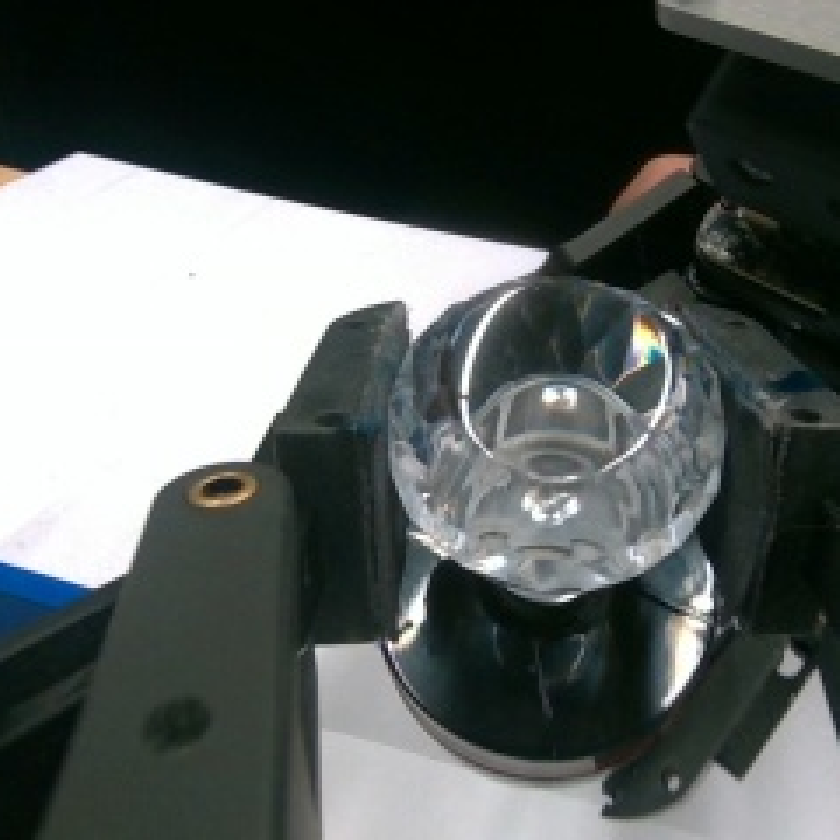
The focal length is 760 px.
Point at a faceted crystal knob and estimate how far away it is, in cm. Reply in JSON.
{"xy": [558, 435], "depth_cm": 9.0}
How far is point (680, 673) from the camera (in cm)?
11.3
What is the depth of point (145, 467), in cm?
29.1
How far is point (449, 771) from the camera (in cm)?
20.9
